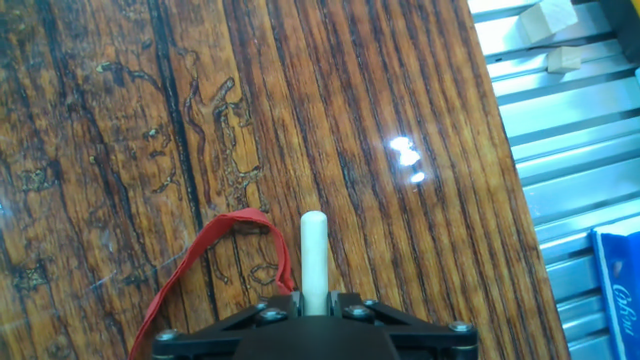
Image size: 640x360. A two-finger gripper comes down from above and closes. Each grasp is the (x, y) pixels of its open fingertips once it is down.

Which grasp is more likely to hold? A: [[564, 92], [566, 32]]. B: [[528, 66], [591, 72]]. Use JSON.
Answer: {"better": "B", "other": "blocked"}

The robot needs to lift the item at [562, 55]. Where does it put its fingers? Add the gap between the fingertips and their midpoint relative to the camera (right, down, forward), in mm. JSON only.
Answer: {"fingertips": [[534, 66], [586, 57]], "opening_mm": 55, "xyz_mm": [222, -107, 424]}

